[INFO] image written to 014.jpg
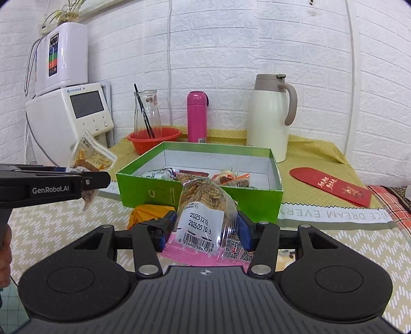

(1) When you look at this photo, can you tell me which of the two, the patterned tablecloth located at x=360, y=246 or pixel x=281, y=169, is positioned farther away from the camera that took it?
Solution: Pixel x=281, y=169
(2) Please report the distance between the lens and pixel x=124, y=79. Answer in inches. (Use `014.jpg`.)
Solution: 27.3 inches
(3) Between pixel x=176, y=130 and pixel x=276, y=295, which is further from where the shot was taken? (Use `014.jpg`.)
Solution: Pixel x=176, y=130
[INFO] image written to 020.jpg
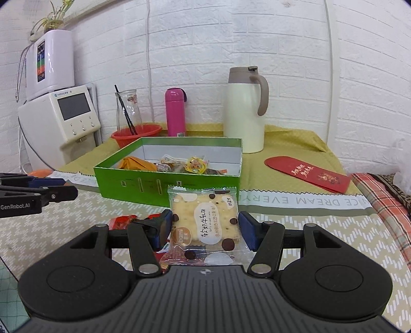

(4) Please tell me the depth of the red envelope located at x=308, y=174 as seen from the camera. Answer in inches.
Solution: 16.4 inches
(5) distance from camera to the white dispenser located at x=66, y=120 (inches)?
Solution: 23.2 inches
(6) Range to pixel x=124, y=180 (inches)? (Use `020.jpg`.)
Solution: 12.7 inches
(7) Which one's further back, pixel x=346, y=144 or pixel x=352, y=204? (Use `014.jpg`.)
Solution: Pixel x=346, y=144
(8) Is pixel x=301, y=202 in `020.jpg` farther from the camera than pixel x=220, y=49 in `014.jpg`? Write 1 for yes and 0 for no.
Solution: 0
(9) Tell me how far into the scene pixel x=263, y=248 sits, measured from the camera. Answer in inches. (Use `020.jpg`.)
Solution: 2.7 inches
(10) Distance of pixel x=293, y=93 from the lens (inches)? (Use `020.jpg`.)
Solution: 22.6 inches
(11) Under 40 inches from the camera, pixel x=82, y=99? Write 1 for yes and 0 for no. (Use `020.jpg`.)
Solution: 1
